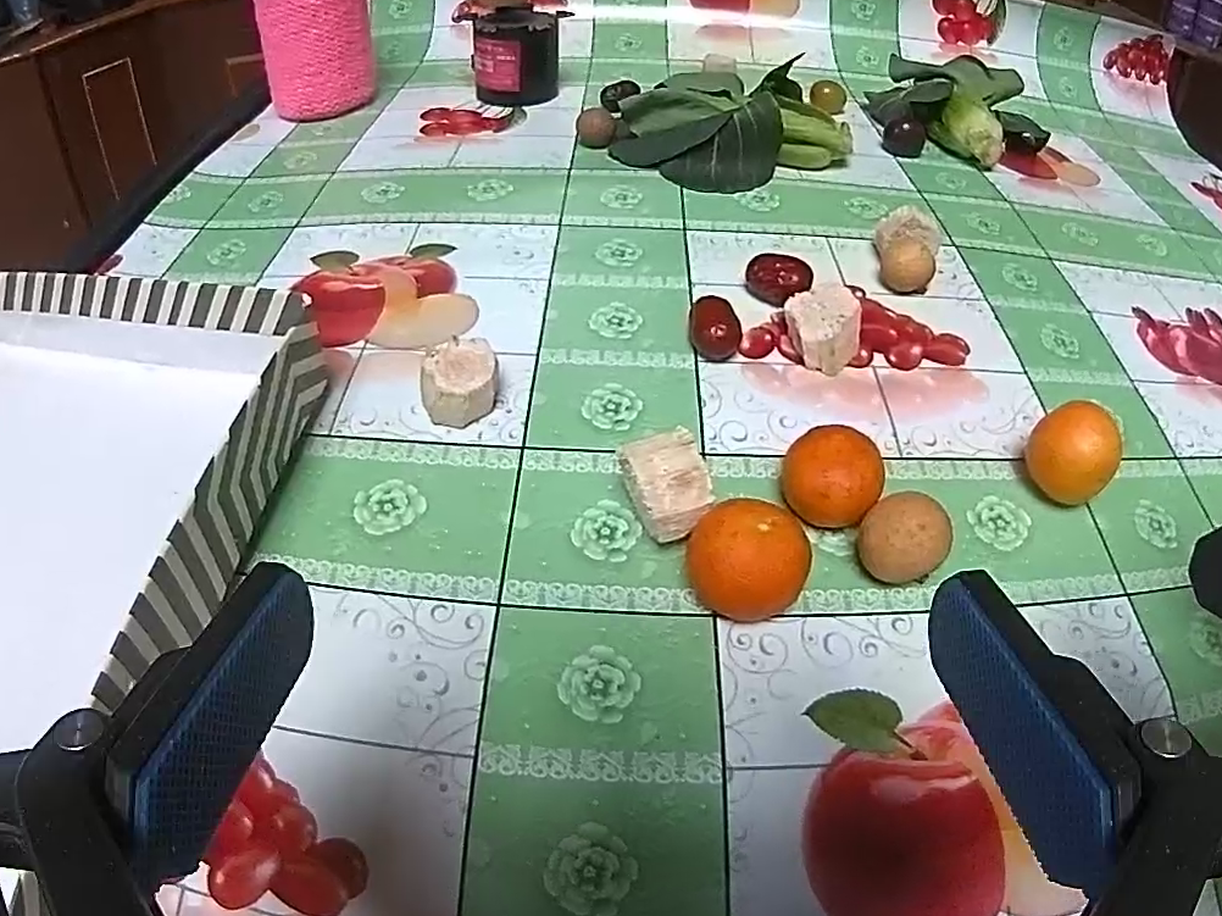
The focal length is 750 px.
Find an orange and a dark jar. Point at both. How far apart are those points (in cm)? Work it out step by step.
Orange: at (746, 559), depth ≈ 18.3 cm
Dark jar: at (516, 42), depth ≈ 44.2 cm
Offset across the image ≈ 27.4 cm
Depth offset = 44.2 - 18.3 = 25.9 cm
Total distance = sqrt(offset across the image^2 + depth offset^2) = sqrt(27.4^2 + 25.9^2) = 37.7 cm
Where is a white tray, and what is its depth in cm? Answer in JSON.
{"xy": [103, 477], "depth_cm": 21.1}
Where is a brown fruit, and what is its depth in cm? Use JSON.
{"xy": [909, 532], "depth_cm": 19.0}
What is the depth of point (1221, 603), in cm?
11.3
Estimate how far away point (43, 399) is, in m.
0.234
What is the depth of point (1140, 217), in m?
0.398
